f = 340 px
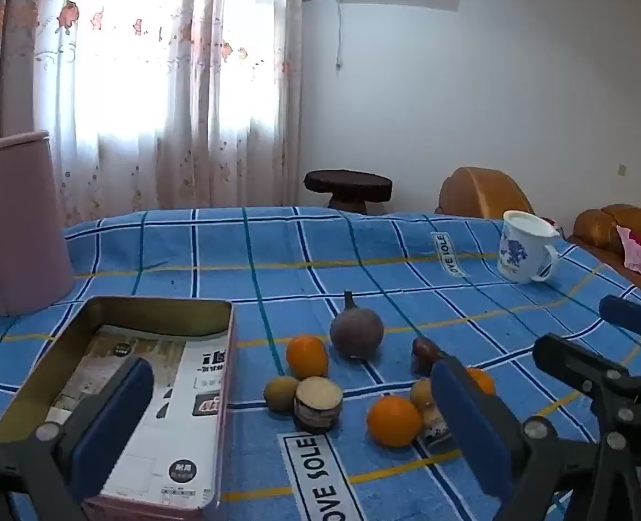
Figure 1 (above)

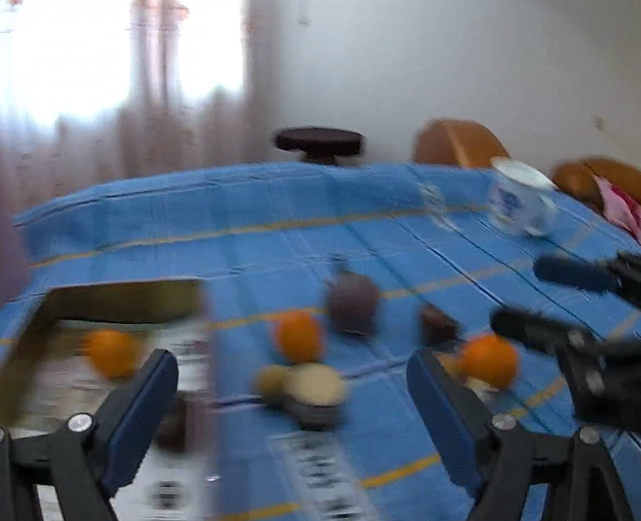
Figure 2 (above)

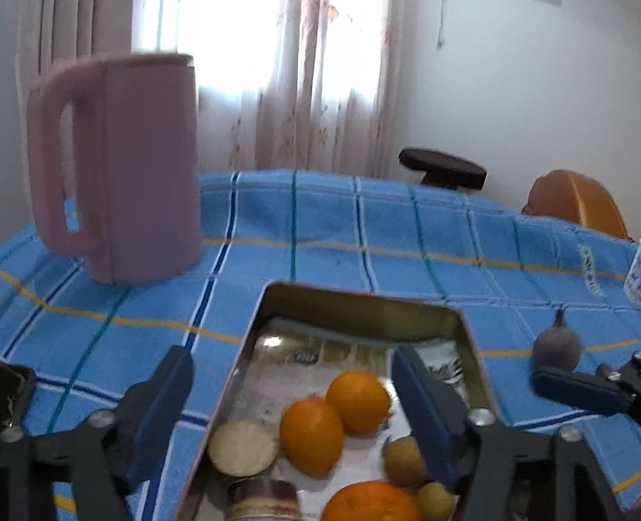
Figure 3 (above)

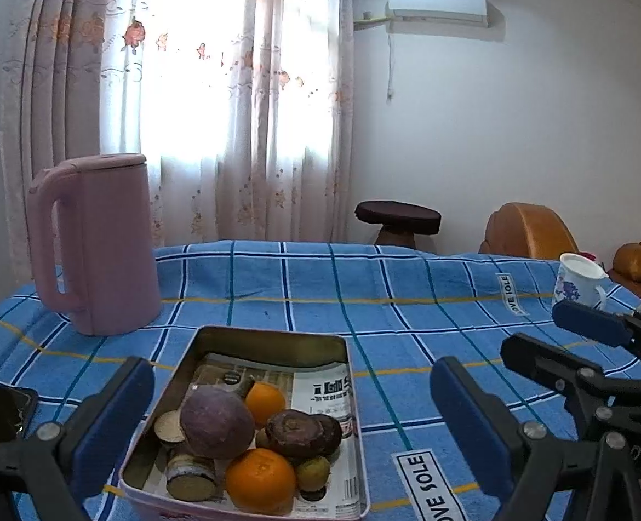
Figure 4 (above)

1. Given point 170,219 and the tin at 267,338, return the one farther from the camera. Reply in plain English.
Depth comparison of point 170,219 and the tin at 267,338: the farther is point 170,219.
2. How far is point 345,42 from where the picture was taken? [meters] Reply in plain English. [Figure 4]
Point 345,42 appears at a camera distance of 2.172m.
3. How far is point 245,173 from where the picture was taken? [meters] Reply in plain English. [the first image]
The distance between the lens and point 245,173 is 1.963m.
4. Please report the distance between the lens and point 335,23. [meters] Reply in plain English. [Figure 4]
Point 335,23 has a depth from the camera of 1.974m.
